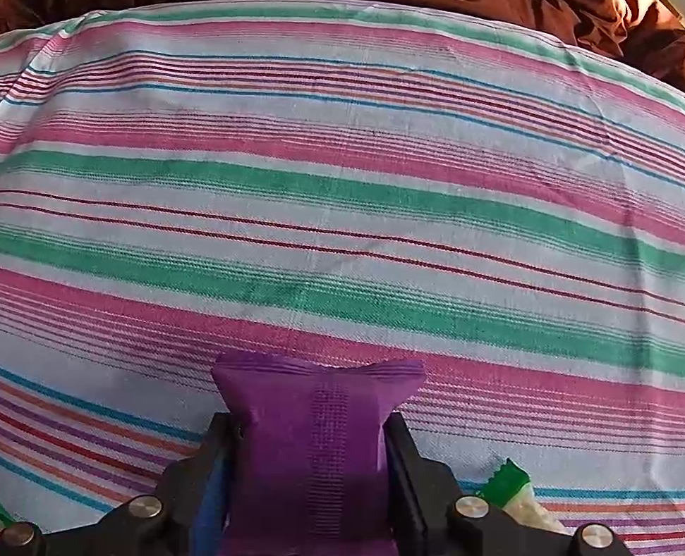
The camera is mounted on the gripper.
What distance separates the spot at pixel x=63, y=335 from the camera? (in inches) Digits only. -> 5
What distance separates the spot at pixel x=129, y=349 from the camera? (in inches) Digits only. -> 5
What distance separates the spot at pixel x=168, y=357 from the camera? (in inches) Digits only. -> 5
